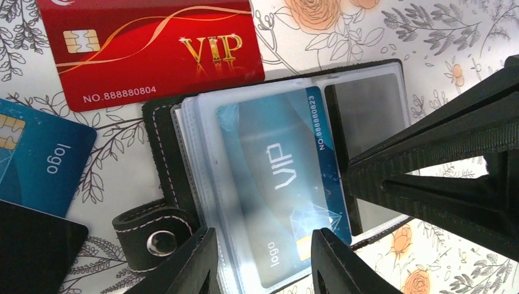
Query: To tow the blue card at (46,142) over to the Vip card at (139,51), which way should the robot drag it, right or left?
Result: right
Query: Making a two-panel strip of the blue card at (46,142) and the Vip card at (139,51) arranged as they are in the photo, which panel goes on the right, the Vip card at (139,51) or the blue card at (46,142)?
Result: the Vip card
